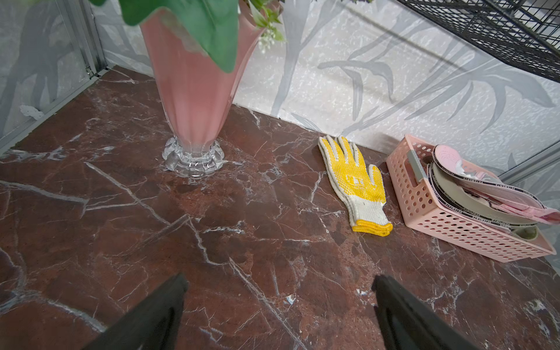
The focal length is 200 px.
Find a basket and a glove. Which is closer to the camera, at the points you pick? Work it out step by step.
Basket: at (428, 218), depth ≈ 36.7 cm
Glove: at (358, 187), depth ≈ 40.5 cm
Compare the depths: 36.7 < 40.5
Answer: basket
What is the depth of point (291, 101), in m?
0.49
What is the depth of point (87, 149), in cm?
27.3
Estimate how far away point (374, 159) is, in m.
0.52
